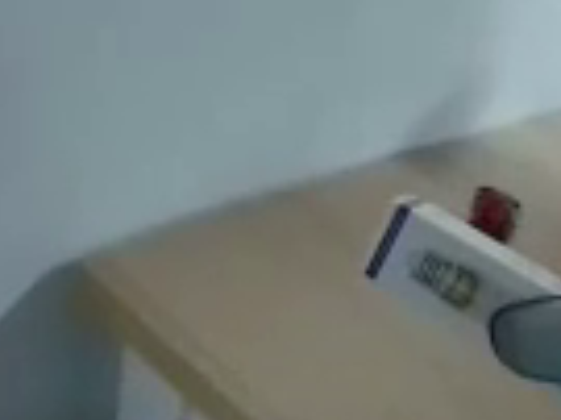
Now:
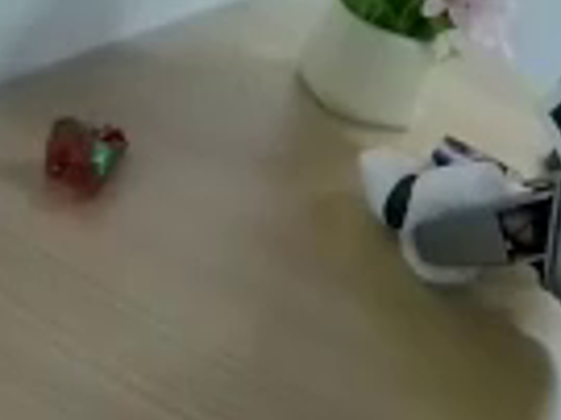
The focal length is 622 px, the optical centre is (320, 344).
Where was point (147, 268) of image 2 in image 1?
hidden
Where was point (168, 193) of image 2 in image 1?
[546, 253]
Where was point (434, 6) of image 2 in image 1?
out of view
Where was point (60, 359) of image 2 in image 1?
hidden
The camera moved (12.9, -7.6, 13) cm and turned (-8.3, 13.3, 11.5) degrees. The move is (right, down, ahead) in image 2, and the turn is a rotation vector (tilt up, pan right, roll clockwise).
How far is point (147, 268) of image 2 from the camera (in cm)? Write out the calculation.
In image 1: hidden, so can't triangulate
Depth ≈ 29.9 cm
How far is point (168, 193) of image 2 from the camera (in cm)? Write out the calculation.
In image 1: (546, 253)
Lens distortion: too large to triangulate
Depth ≈ 34.7 cm
